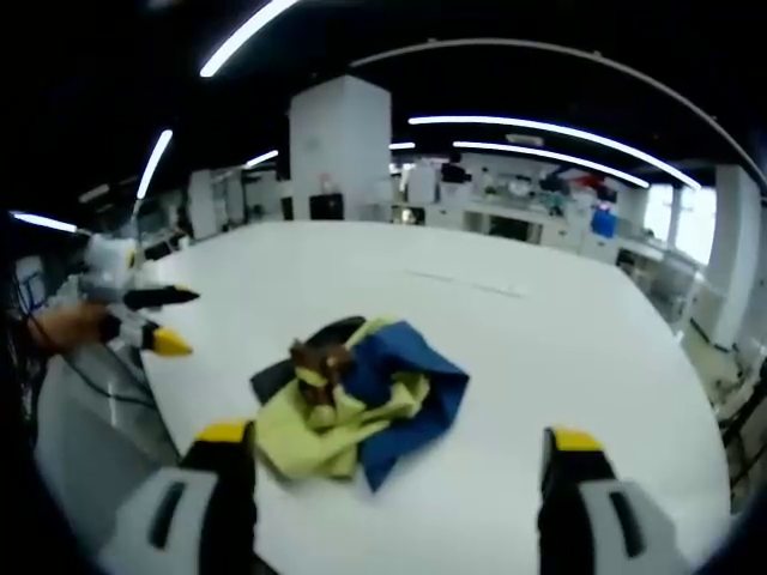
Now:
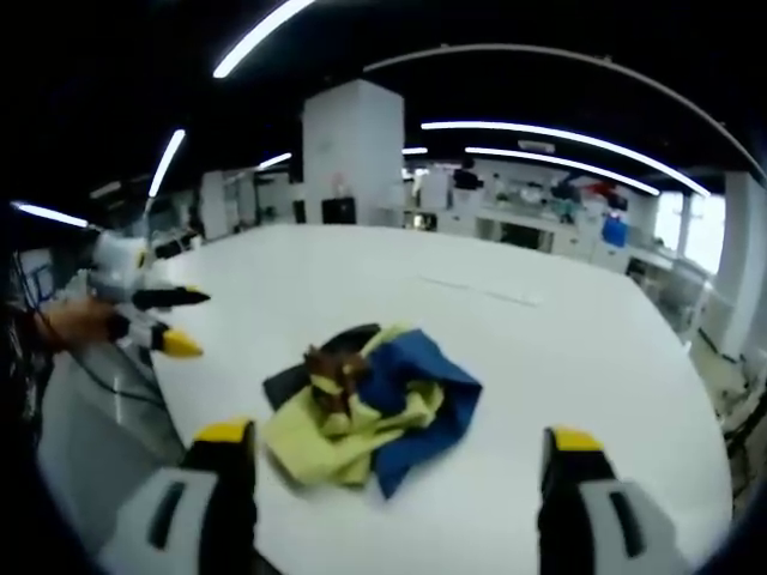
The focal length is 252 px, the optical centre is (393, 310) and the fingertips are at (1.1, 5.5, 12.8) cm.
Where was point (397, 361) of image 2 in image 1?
[381, 353]
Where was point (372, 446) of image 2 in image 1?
[357, 437]
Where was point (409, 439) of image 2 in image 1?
[395, 429]
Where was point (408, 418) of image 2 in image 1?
[393, 409]
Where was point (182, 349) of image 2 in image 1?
[172, 347]
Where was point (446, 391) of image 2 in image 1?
[432, 381]
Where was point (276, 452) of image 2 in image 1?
[263, 446]
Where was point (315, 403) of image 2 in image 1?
[301, 396]
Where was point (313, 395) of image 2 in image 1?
[299, 389]
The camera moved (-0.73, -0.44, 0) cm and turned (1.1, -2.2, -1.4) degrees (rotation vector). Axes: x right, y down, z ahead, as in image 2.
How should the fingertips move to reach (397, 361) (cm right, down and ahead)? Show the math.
In image 1: (381, 353)
Lens distortion: small
With the camera's turn undone = (381, 353) rotated by (-1.1, 2.2, 1.4) degrees = (390, 358)
Parallax in x = 390 - 397 = -7 px, too small to triangulate
Depth by eye ≈ 25.0 cm
Right of the camera = (x - centre x) * depth / focal length = (397 - 393) * 25.0 / 252 = 0.4 cm
Down from the camera = (y - centre y) * depth / focal length = (361 - 310) * 25.0 / 252 = 5.1 cm
Offset = (right, down, depth) - fingertips = (0.4, 5.1, 25.0) - (1.1, 5.5, 12.8) = (-0.7, -0.4, 12.2) cm
Between the fingers? no
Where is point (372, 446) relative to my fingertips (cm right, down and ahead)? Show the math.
In image 1: (357, 437)
Lens distortion: too large to triangulate
Depth by eye ≈ 19.3 cm
Right of the camera ≈ -1.8 cm
Down from the camera ≈ 11.6 cm
Offset = (right, down, depth) - fingertips = (-1.8, 11.6, 19.3) - (1.1, 5.5, 12.8) = (-2.9, 6.1, 6.5) cm
Between the fingers? no
